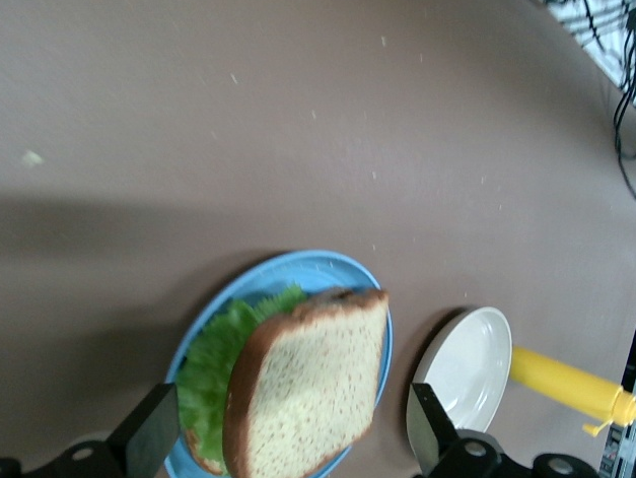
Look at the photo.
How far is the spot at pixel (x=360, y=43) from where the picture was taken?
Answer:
Roughly 30.1 cm.
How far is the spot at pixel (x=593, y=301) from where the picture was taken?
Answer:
Roughly 80.3 cm.
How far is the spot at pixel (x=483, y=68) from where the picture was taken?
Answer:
Roughly 40.7 cm.
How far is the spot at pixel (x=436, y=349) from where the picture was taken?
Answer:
Roughly 41.8 cm.
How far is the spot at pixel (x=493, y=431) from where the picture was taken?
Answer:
Roughly 59.9 cm.
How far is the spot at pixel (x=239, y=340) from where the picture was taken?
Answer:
Roughly 25.0 cm.
